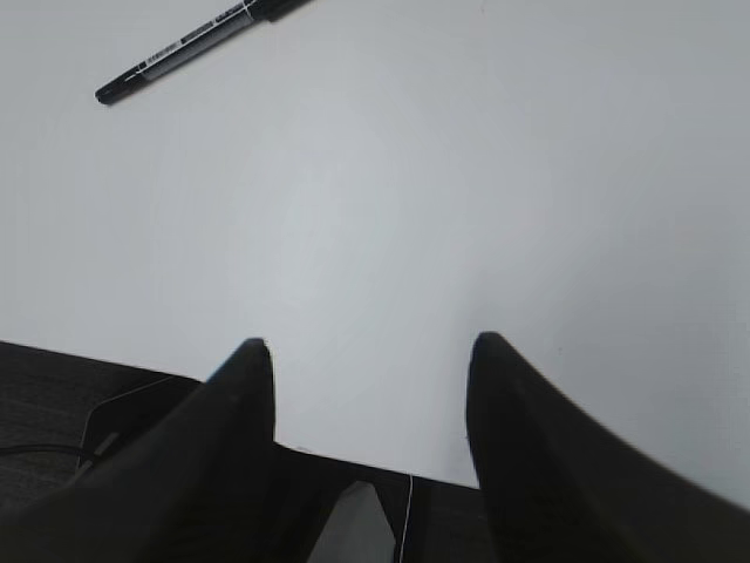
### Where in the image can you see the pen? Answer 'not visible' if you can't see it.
column 199, row 41

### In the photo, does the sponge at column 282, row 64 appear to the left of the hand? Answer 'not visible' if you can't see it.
not visible

